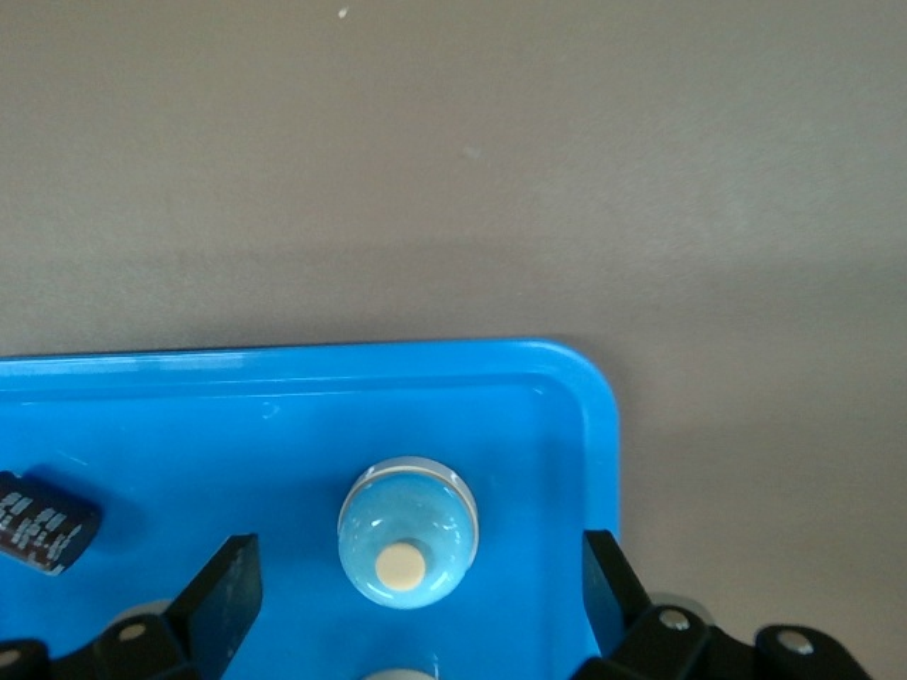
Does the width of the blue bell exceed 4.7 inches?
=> No
